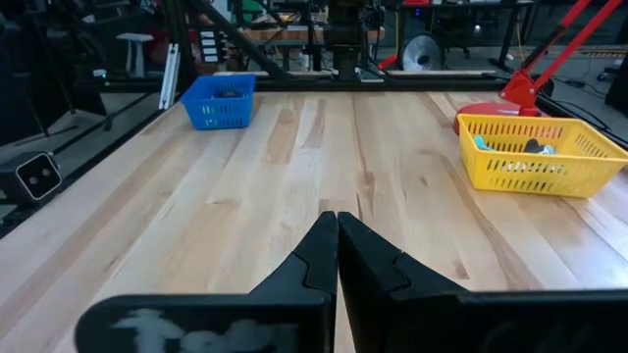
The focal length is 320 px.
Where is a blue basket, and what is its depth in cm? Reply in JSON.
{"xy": [217, 113], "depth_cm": 52.4}
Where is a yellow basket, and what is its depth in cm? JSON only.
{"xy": [572, 173], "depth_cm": 33.7}
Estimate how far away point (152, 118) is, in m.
0.601
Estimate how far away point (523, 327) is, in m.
0.035
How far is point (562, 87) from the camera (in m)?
3.513
